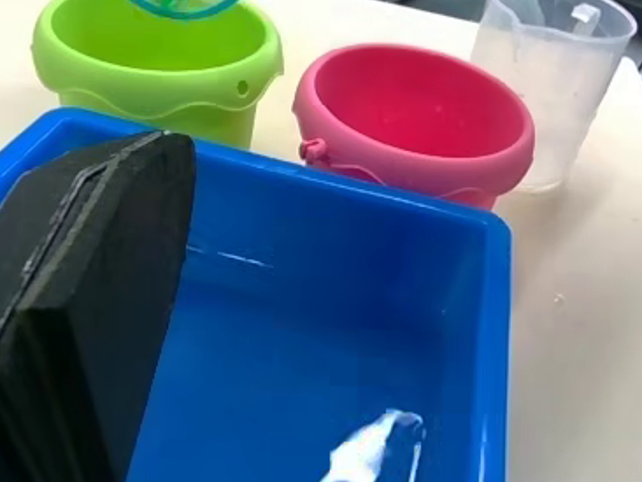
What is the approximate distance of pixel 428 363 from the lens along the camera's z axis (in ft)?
0.976

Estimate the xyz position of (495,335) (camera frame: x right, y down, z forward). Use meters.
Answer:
(0.059, 0.032, 0.233)

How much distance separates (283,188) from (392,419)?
10.2 centimetres

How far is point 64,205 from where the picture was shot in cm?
7.1

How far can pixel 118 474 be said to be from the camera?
76mm

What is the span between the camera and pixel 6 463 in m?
0.066

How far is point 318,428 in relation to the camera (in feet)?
0.881

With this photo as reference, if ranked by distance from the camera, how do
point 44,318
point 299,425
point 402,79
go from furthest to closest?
point 402,79, point 299,425, point 44,318

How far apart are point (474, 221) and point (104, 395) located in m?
0.228

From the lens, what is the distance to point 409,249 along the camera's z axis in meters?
0.294

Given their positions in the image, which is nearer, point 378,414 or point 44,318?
point 44,318

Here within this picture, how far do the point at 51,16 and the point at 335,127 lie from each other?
5.73 inches

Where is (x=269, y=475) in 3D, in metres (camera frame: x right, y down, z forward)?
(-0.018, 0.083, 0.253)

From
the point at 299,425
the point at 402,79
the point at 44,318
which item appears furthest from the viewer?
the point at 402,79

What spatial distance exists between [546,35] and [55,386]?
0.361 meters

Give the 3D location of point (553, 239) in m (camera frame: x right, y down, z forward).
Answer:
(0.143, -0.001, 0.415)

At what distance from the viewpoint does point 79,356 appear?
64mm

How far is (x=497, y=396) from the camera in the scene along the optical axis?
21.5 cm

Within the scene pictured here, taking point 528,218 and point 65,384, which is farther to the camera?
point 528,218

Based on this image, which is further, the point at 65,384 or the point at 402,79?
the point at 402,79

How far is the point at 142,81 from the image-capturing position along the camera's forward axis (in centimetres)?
30.8

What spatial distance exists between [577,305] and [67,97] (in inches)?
10.84
